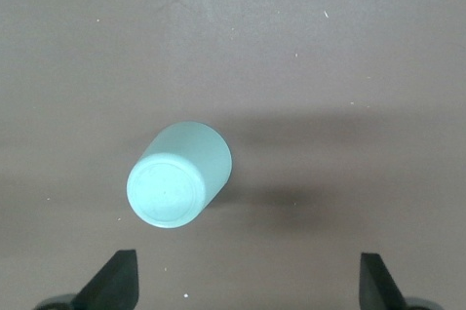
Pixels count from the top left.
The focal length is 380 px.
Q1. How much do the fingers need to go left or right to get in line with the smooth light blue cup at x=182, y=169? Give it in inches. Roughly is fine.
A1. Something like 2 in to the left.

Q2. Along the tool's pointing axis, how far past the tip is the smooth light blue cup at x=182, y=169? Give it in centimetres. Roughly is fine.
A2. That'd be 10 cm.

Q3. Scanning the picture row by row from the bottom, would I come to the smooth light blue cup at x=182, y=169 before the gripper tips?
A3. No.

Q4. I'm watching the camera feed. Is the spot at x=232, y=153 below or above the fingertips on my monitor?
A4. In the photo, the spot at x=232, y=153 is above the fingertips.

